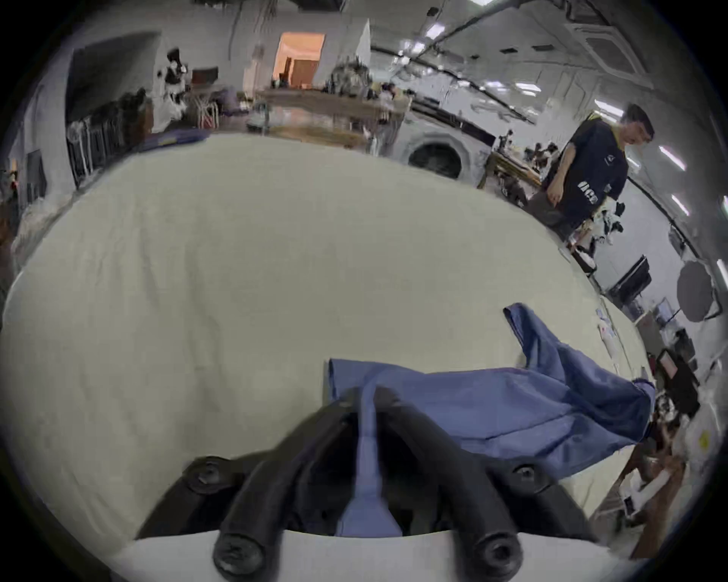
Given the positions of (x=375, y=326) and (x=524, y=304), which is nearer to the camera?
(x=375, y=326)

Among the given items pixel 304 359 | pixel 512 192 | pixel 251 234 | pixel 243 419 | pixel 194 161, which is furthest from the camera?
pixel 512 192

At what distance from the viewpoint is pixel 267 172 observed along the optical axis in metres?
0.387

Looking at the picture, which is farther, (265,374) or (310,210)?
(310,210)

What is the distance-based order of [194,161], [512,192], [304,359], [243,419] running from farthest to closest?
[512,192] > [194,161] > [304,359] > [243,419]

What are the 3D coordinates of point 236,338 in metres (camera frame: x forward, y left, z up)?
(0.181, 0.123, -0.045)

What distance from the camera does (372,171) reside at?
541mm

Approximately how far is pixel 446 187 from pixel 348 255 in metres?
0.547

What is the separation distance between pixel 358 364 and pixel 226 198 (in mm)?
338

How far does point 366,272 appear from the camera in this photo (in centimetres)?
28.4

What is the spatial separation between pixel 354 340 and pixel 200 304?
0.556ft

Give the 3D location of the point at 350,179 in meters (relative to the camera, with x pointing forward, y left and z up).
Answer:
(0.461, 0.032, 0.261)

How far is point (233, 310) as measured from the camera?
19.6 centimetres

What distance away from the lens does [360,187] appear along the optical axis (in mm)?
443

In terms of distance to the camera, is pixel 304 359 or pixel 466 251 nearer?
pixel 304 359

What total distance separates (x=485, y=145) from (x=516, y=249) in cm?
95.1

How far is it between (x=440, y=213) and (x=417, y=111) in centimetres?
88.6

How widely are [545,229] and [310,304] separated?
128.2 cm

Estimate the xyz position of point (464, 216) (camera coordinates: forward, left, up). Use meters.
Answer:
(0.518, -0.267, 0.201)

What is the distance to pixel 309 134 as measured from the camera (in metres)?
1.115

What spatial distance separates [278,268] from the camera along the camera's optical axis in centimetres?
24.6

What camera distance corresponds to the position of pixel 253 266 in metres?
0.235

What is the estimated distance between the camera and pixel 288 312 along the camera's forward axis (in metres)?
0.215
